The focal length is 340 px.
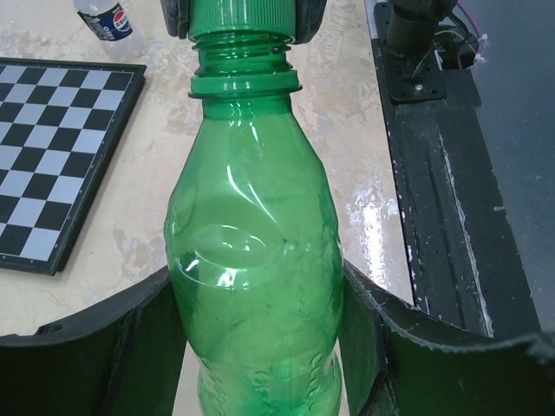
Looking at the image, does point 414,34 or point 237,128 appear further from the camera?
point 414,34

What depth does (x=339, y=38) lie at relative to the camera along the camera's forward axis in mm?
512

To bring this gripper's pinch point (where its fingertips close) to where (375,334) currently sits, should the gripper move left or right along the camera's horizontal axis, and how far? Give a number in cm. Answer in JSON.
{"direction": "right", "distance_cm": 3.0}

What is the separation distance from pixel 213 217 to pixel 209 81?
3.6 centimetres

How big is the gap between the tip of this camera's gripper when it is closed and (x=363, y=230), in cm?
25.1

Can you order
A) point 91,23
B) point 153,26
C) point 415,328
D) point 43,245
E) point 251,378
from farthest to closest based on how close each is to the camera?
point 153,26
point 91,23
point 43,245
point 251,378
point 415,328

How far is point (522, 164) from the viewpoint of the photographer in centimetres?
39.0

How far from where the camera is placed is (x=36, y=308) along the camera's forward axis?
14.59 inches

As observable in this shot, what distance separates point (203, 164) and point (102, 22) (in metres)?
0.49

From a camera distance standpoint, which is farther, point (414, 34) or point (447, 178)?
point (414, 34)

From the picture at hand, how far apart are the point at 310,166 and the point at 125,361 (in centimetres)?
6.9

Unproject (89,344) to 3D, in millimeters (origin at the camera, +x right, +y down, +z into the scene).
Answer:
(-36, 25, 63)

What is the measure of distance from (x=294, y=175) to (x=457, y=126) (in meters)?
0.40

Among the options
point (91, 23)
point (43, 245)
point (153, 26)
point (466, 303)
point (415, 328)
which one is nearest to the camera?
point (415, 328)

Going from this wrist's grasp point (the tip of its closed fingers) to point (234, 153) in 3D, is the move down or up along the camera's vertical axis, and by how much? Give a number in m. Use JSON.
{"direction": "up", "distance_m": 0.040}

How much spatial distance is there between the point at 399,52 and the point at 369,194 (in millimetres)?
216

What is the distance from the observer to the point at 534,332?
314 millimetres

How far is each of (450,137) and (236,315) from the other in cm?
40.3

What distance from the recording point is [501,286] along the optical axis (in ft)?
1.10

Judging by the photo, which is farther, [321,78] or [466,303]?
[321,78]

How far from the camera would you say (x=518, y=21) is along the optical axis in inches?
19.18

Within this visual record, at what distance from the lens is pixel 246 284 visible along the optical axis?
9.4cm

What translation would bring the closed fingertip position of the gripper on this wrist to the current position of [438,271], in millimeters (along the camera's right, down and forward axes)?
(169, 39, 201)

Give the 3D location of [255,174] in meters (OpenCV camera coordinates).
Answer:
(-0.007, -0.010, 0.091)

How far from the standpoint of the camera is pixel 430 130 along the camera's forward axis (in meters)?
0.42

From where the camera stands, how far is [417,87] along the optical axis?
44.5cm

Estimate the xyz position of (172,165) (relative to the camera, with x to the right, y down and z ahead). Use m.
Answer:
(-0.143, -0.058, 0.436)
